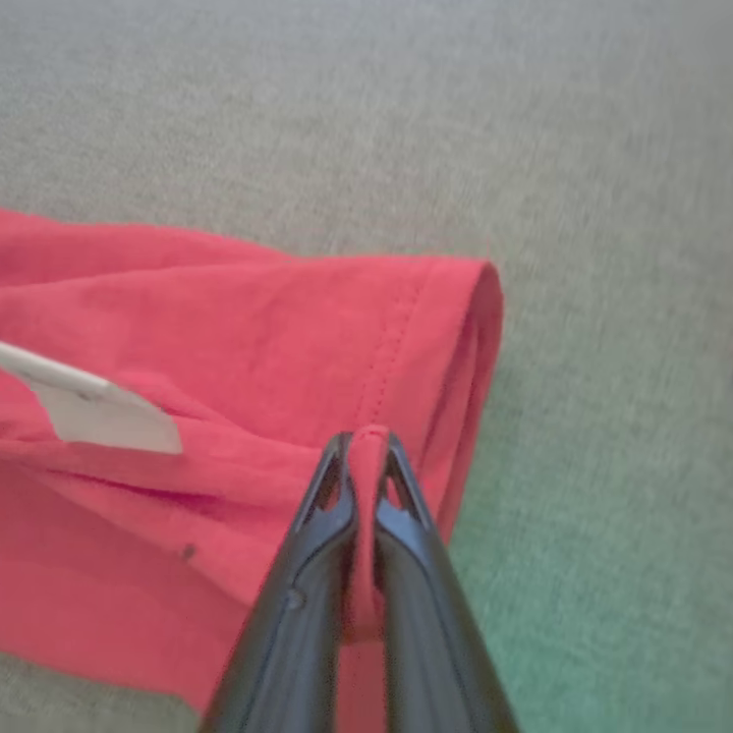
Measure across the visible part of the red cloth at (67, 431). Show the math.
Actual size ≈ 12.9 cm
Edge pixels: (29, 659), (103, 226)
Size in the image = √((103 − 29)² + (659 − 226)²) = 439 px
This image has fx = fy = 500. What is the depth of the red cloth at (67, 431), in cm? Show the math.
Depth = focal length × actual size ÷ size in the image = 500 × 12.9 ÷ 439 = 14.7 cm
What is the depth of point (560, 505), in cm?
13.0
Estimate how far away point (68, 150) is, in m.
0.189
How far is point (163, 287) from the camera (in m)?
0.139
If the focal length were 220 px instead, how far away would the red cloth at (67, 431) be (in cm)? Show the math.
Depth = focal length × actual size ÷ size in the image = 220 × 12.9 ÷ 439 = 6.5 cm
